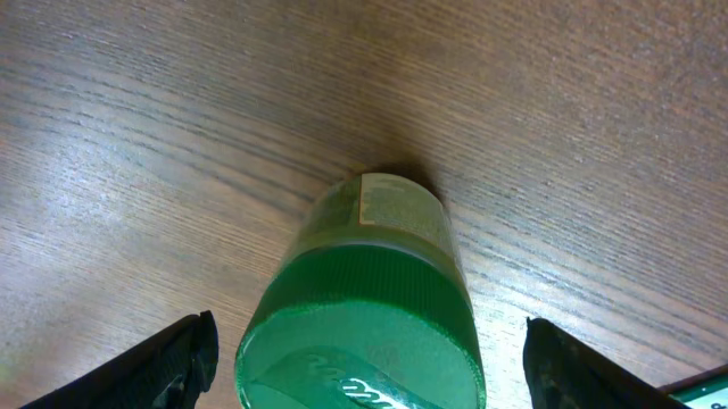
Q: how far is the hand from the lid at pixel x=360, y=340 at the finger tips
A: About 2.0 cm straight-line.
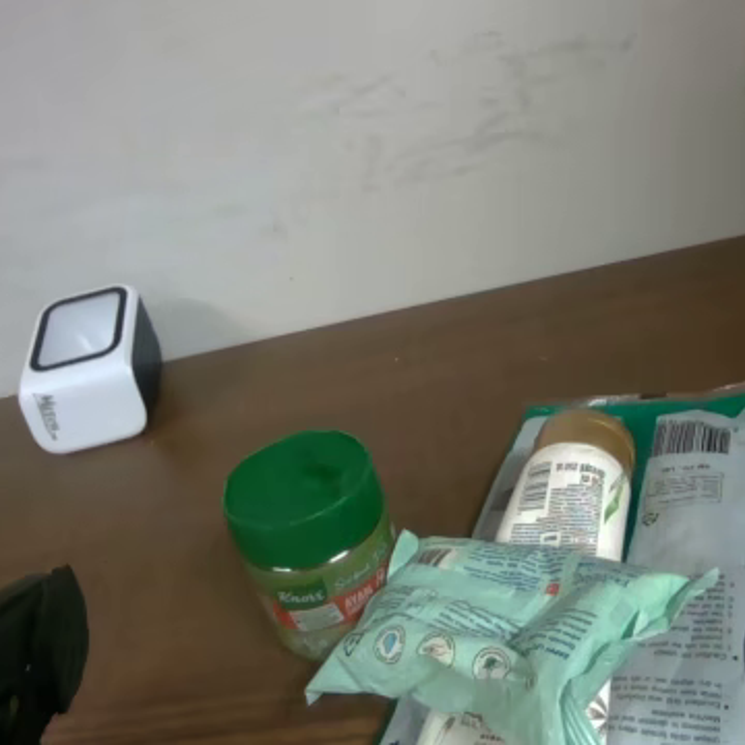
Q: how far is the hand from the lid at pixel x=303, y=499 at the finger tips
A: About 18.0 cm straight-line.
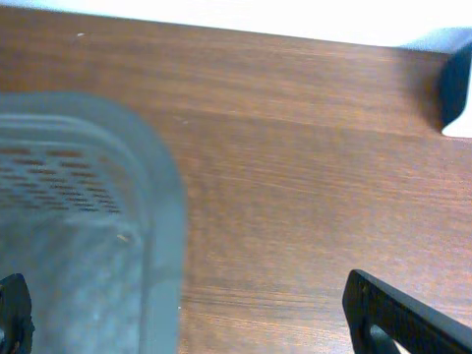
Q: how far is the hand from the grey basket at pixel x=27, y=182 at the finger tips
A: About 25.0 cm straight-line.
